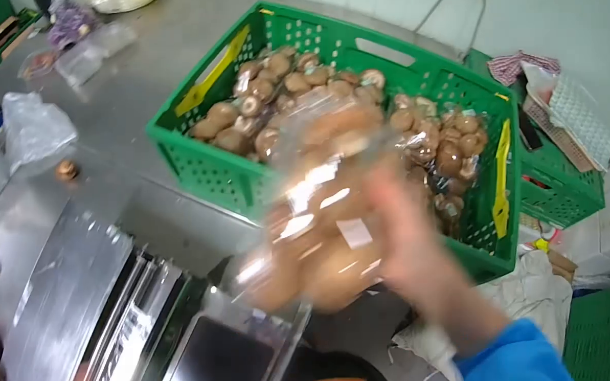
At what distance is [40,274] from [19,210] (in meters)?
0.44

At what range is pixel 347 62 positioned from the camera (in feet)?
2.23

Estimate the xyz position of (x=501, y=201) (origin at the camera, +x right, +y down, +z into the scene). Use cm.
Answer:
(35.3, 2.1, 48.3)

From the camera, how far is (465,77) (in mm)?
576

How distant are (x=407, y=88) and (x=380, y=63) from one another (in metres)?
0.09

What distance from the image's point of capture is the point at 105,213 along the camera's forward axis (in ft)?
1.99

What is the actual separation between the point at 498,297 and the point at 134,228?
146.6 cm

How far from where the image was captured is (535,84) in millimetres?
744

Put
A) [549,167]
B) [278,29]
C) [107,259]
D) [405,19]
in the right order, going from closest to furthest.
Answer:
[107,259] → [278,29] → [549,167] → [405,19]

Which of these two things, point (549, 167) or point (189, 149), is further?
point (549, 167)

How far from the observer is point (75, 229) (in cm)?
41.8

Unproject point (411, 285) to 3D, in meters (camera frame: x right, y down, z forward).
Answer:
(0.101, 0.090, 0.275)

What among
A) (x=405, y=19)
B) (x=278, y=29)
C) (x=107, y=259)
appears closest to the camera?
(x=107, y=259)

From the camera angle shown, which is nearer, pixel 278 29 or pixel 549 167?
pixel 278 29

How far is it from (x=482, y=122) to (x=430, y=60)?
187 millimetres

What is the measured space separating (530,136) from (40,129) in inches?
55.98

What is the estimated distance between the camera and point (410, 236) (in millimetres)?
265

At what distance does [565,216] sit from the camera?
0.88 meters

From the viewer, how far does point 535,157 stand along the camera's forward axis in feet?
2.45

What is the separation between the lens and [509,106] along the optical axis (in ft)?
1.82

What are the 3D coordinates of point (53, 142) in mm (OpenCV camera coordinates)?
(-696, -131, 656)

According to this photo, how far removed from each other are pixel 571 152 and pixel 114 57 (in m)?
1.50

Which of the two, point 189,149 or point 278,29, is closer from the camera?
point 189,149
